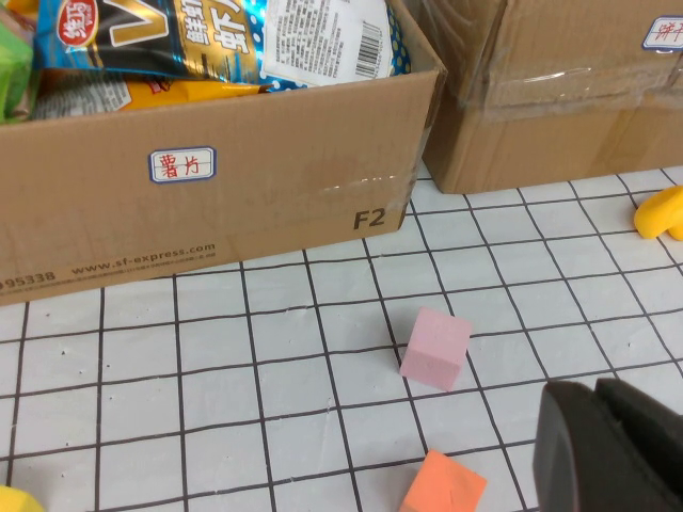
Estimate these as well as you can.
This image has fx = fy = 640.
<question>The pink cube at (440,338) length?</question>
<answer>48 millimeters</answer>
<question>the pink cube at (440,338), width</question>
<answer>34 millimeters</answer>
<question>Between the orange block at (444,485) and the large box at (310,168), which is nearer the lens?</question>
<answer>the orange block</answer>
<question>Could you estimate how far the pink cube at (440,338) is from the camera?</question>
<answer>400 millimeters</answer>
